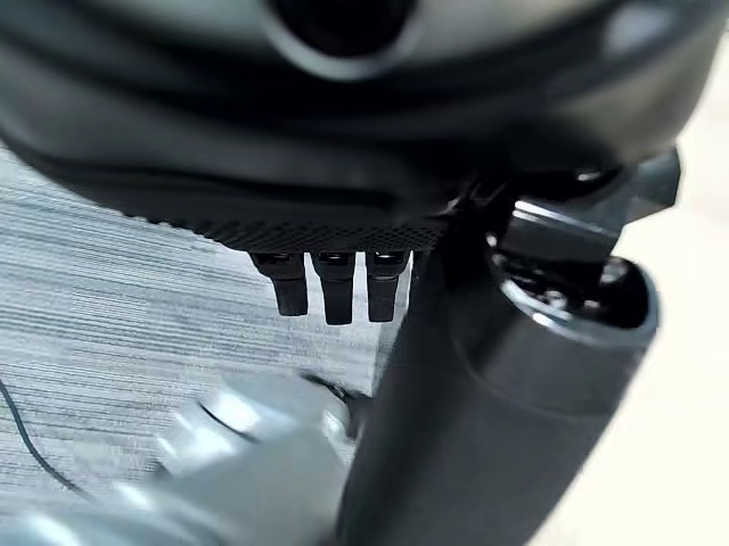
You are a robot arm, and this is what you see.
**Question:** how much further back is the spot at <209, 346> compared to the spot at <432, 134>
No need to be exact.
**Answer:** 21 inches.

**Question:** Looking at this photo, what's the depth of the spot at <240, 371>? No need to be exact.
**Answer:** 23 inches.

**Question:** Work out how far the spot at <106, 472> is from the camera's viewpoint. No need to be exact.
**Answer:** 20 inches.

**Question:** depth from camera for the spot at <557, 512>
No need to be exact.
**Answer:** 9 inches.

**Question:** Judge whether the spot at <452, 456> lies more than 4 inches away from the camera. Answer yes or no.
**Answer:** No.

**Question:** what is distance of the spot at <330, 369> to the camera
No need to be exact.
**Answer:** 25 inches.

